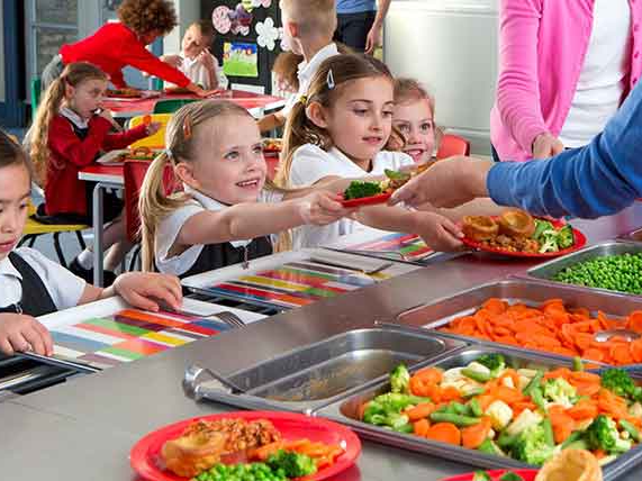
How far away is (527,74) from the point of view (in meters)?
2.97

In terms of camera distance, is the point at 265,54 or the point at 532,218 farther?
the point at 265,54

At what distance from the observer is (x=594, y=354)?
1.71m

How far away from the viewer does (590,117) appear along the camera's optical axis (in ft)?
10.3

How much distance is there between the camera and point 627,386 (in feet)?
4.81

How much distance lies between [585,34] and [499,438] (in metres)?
1.92

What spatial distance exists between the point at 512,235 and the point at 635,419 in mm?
1046

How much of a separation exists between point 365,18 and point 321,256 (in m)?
5.56

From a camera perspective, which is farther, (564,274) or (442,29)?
(442,29)

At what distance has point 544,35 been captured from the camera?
3024 mm

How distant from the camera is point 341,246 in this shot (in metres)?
2.51

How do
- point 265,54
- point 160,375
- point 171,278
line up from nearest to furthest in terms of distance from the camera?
1. point 160,375
2. point 171,278
3. point 265,54

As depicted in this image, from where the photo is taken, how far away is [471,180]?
2.16 metres

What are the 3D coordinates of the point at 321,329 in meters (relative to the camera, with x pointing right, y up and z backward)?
(0.00, -0.14, -1.78)

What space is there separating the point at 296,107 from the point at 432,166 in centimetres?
119

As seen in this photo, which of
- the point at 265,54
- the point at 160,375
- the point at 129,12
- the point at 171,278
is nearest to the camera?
the point at 160,375

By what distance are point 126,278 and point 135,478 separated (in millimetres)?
863

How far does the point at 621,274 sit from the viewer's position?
7.17 ft

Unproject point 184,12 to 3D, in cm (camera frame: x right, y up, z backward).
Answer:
(-112, 188, -946)

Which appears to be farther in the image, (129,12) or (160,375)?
(129,12)

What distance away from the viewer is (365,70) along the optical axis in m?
3.32

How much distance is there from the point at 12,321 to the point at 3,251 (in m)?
0.50

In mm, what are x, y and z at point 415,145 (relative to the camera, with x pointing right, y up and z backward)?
(304, 306, -3695)
